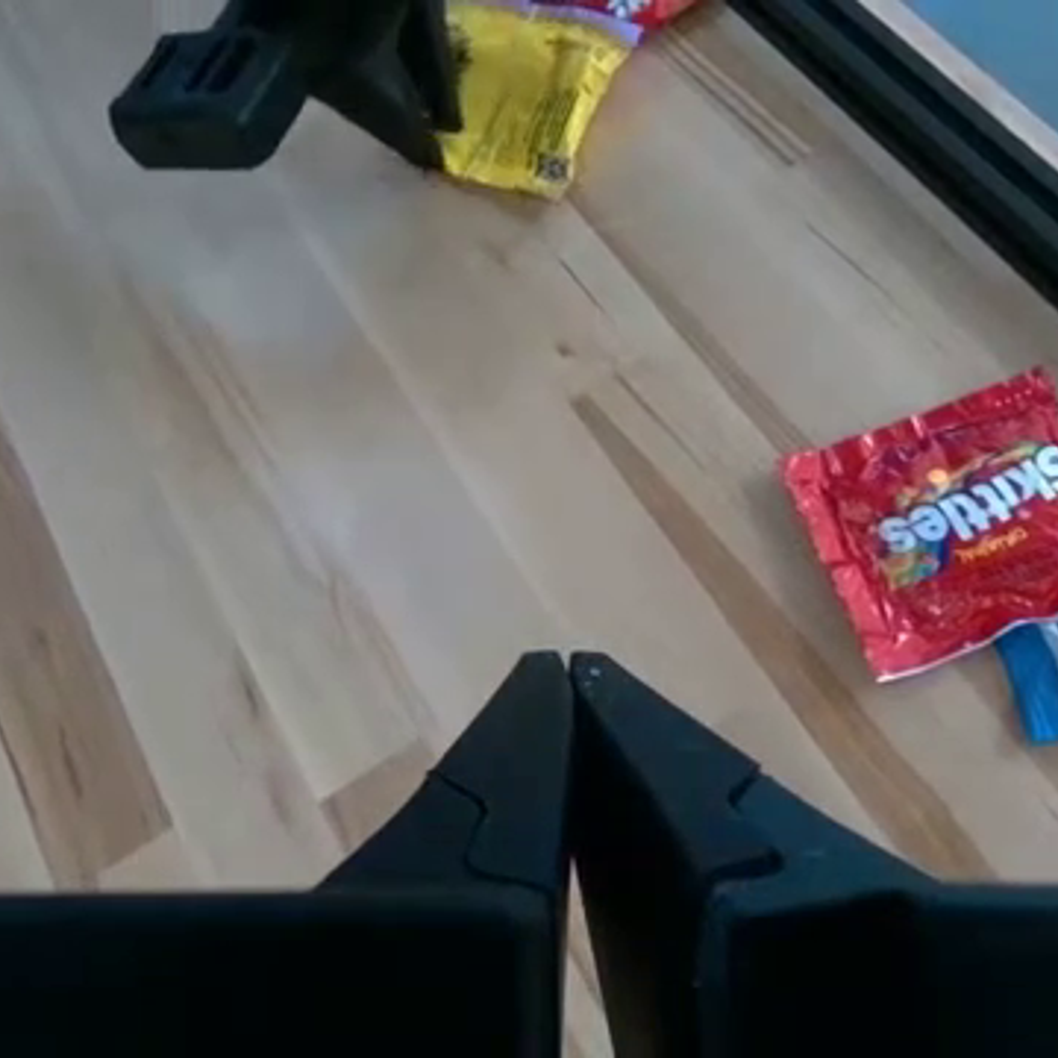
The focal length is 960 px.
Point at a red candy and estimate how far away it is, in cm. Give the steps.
Location: (974, 530)
Endpoints: (931, 412), (1011, 624)
Span in pixels = sqrt((1011 - 931)^2 + (624 - 412)^2) = 227 px
True span: about 6.7 cm
Depth = focal length * true span / span in pixels = 960 * 6.7 / 227 = 28.3 cm
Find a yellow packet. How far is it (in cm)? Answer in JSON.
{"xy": [536, 54], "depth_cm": 34.9}
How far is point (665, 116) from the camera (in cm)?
34.7
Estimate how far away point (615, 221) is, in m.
0.337
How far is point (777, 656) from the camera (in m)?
0.278
